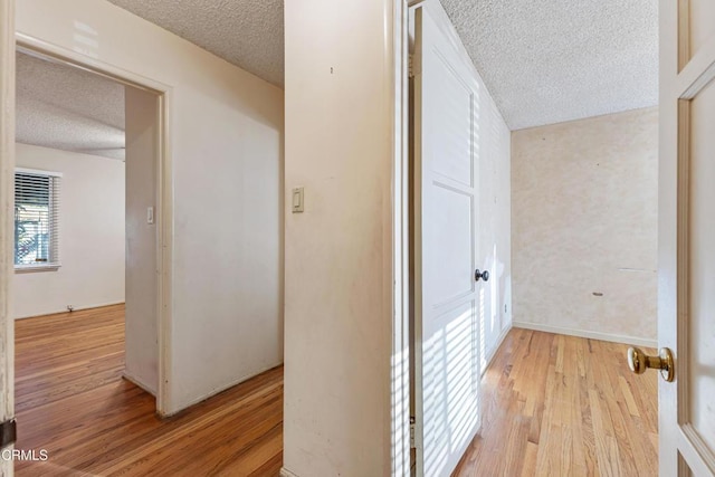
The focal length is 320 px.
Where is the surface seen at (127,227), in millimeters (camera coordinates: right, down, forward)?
(-1842, -90, 2535)

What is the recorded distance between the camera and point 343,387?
127 cm

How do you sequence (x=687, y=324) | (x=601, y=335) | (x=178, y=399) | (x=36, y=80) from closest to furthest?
(x=687, y=324)
(x=178, y=399)
(x=36, y=80)
(x=601, y=335)

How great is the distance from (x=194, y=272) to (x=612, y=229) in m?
4.10

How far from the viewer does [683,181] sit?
1.90 feet

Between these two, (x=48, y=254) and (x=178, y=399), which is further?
(x=48, y=254)

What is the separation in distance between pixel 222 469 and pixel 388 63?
1.98m

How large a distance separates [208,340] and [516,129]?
405cm

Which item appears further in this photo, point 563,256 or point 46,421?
point 563,256

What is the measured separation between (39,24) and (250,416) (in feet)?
7.74

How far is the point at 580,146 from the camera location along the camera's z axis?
3.59m

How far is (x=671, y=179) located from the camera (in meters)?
0.62

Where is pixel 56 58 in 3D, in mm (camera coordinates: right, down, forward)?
(-1506, -900, 1581)

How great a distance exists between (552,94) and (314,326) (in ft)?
10.1

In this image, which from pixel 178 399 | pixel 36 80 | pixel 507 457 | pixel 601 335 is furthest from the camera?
pixel 601 335

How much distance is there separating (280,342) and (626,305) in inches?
142

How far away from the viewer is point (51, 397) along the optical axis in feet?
7.27

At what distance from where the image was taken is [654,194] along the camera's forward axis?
126 inches

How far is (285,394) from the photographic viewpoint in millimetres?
1456

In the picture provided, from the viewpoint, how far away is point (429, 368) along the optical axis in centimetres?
132

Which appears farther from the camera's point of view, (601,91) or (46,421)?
(601,91)

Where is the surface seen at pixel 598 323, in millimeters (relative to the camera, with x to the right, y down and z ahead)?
(2669, 941, 3504)

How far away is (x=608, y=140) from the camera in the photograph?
3.45m
